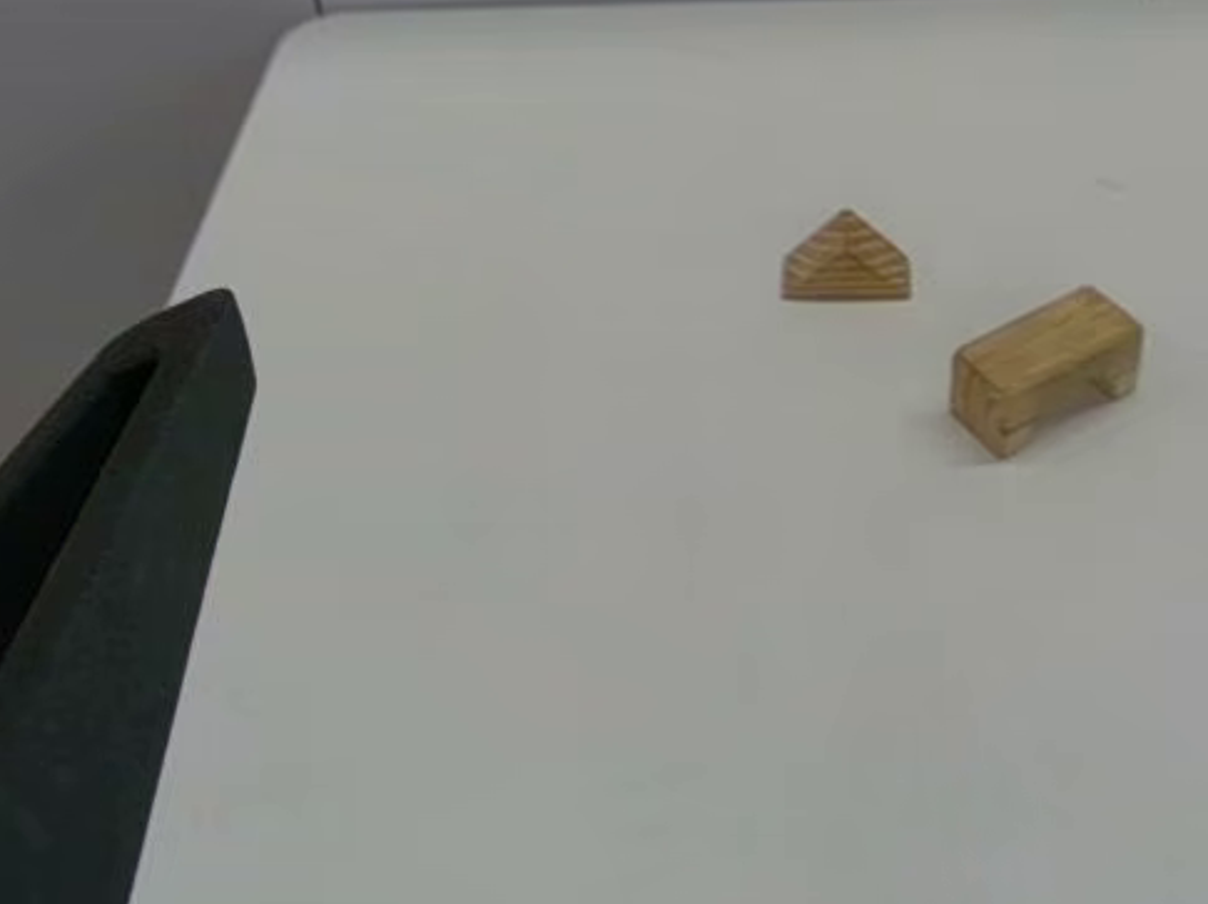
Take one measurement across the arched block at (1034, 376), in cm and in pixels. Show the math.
Real size ~ 7.0 cm
Edge pixels: (952, 417), (1140, 324)
Size in the image = sqrt((1140 - 952)**2 + (417 - 324)**2) = 210 px
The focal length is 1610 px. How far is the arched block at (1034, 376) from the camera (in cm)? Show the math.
Distance from the camera = focal length * real size / size in the image = 1610 * 7.0 / 210 = 53.7 cm
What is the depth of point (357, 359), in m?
0.582
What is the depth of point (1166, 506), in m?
0.521
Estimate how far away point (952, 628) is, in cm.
48.8
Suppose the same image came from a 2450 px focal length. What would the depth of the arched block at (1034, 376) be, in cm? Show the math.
Distance from the camera = focal length * real size / size in the image = 2450 * 7.0 / 210 = 81.7 cm
